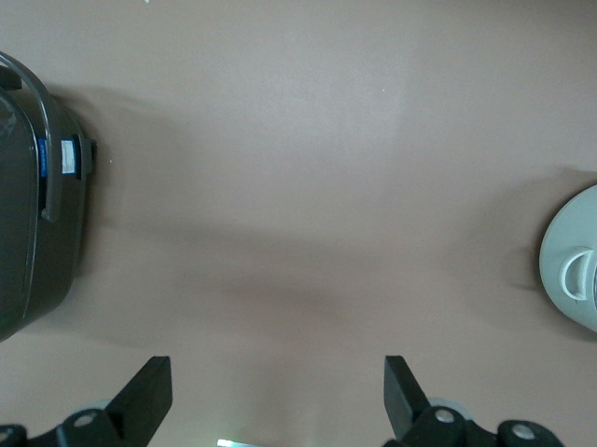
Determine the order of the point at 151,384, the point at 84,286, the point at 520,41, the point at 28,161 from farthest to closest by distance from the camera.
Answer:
the point at 84,286, the point at 520,41, the point at 28,161, the point at 151,384

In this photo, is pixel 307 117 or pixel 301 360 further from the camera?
pixel 301 360

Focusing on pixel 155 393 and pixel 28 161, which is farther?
pixel 28 161

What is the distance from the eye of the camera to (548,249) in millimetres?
530

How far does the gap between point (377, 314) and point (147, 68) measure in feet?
1.76

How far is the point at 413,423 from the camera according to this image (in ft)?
0.37

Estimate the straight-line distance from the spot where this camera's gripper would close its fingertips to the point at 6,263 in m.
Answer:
0.43

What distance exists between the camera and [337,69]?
0.55 metres

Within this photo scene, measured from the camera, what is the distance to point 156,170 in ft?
1.88

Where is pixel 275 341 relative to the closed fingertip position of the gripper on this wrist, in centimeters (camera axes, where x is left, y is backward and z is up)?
(3.4, -46.3, -13.6)

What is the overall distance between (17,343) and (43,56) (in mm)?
482

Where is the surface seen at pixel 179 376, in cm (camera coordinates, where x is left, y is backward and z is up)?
(21.7, -64.0, -26.6)

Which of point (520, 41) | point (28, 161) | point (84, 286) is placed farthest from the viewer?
point (84, 286)

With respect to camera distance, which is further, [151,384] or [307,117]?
[307,117]

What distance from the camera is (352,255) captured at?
23.58 inches

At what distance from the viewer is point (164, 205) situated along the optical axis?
583 millimetres

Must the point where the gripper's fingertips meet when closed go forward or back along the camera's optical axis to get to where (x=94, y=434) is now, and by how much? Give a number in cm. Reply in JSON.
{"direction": "back", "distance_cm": 6.6}

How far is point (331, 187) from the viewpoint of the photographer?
0.58m

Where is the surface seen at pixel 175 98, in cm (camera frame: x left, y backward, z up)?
(19.3, -55.2, 19.9)

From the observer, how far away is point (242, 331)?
624mm

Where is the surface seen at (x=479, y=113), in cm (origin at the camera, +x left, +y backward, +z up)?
(-27.7, -55.7, 17.8)

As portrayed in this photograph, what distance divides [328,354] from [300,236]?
21.8cm

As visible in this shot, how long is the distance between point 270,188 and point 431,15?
354 millimetres

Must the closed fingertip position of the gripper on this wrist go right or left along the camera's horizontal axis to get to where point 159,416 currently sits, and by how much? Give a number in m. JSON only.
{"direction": "left", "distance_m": 0.045}

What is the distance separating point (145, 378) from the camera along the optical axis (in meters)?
0.13

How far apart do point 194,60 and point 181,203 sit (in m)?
0.22

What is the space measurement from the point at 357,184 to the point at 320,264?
14.5 centimetres
